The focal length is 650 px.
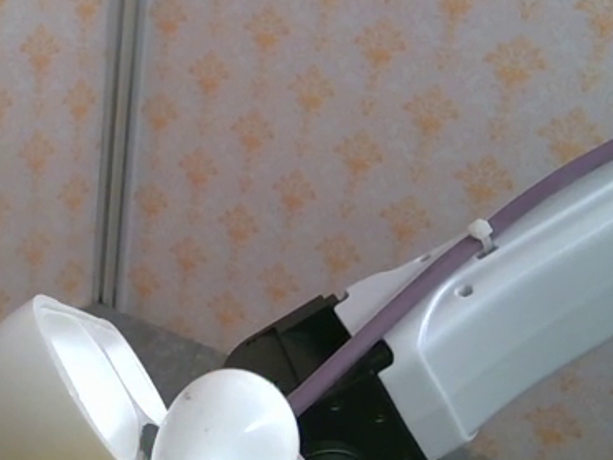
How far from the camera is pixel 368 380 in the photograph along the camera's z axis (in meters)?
0.219

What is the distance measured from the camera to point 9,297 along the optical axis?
78.8cm

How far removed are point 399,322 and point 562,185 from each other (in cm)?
8.3

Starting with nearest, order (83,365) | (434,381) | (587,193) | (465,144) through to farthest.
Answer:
1. (83,365)
2. (434,381)
3. (587,193)
4. (465,144)

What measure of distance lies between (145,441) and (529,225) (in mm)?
202

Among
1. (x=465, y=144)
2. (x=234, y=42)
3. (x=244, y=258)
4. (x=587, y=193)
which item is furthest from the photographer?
(x=244, y=258)

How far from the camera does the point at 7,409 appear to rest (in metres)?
0.071

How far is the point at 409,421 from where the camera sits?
227 millimetres

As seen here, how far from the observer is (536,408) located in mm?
745

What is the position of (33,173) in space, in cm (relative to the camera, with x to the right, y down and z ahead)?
(-34.0, -7.1, 78.0)

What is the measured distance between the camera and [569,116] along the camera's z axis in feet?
2.251

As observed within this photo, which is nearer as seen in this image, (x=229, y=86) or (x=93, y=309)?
(x=229, y=86)

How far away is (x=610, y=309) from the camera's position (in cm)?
24.1

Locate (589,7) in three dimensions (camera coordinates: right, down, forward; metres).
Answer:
(0.264, -0.209, 0.665)

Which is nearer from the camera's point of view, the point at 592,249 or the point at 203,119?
the point at 592,249

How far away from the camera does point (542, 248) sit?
0.237 meters

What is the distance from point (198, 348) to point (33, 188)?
29.3cm

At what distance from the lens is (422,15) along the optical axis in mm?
722

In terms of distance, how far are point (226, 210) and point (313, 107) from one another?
0.179 meters

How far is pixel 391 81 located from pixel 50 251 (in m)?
0.485

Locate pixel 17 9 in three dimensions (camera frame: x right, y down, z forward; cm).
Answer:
(-32.1, -24.6, 70.0)

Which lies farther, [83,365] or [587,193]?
[587,193]

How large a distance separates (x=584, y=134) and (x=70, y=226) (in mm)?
629
